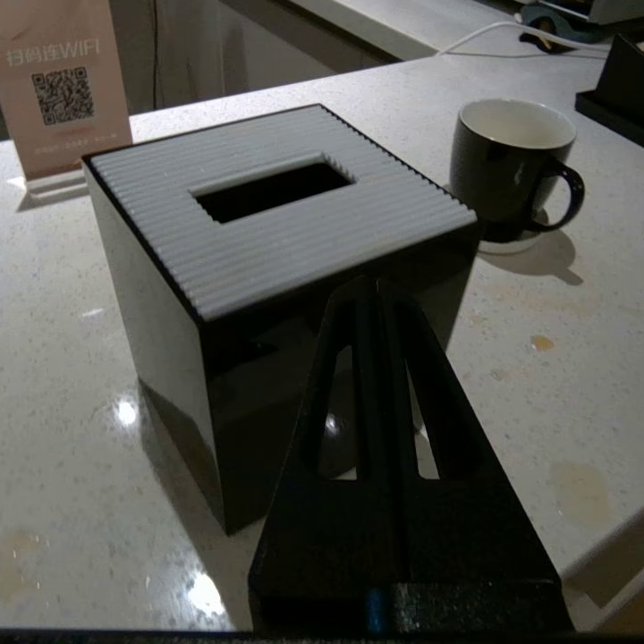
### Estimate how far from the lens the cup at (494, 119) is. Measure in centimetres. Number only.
48.3

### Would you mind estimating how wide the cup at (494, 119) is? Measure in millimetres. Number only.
85

